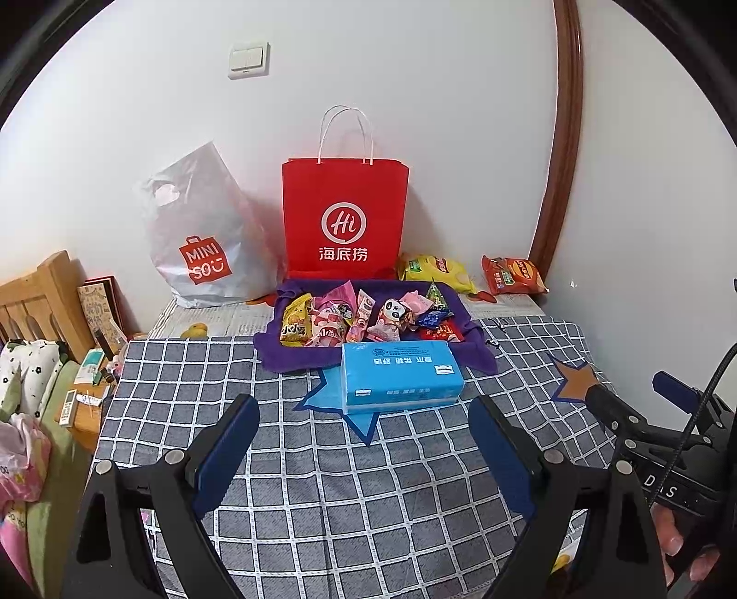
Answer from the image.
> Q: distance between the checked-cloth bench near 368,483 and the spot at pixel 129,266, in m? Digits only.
0.799
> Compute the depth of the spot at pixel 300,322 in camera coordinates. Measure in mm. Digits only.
421
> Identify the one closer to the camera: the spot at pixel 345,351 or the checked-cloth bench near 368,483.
checked-cloth bench near 368,483
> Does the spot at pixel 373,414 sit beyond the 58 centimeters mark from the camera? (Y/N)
N
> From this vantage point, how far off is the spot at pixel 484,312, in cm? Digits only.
57.9
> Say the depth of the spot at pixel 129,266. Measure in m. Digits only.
0.581
